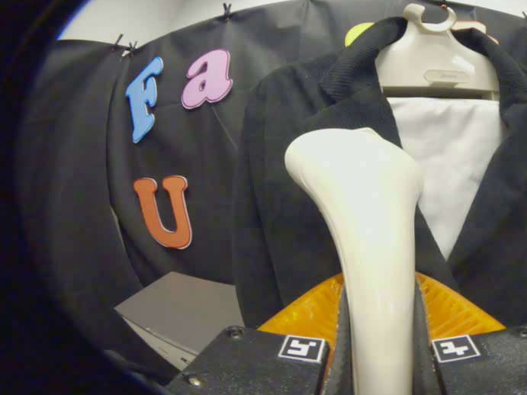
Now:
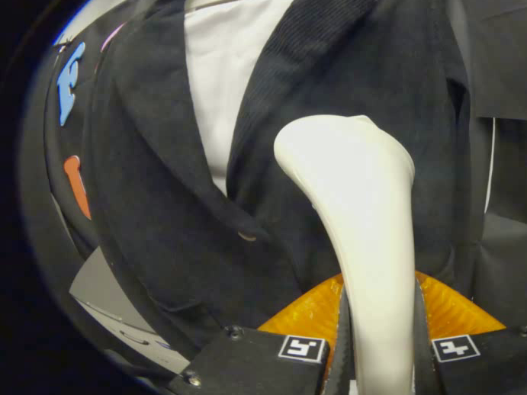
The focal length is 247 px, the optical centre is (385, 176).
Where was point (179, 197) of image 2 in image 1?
hidden
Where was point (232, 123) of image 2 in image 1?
[457, 231]
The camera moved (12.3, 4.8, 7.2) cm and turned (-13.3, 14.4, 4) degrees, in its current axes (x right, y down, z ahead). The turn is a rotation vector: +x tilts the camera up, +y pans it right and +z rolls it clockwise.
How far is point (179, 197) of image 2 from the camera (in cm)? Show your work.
In image 1: hidden, so can't triangulate
Depth ≈ 13.5 cm
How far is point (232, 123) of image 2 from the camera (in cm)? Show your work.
In image 1: (457, 231)
Lens distortion: too large to triangulate
Depth ≈ 15.1 cm
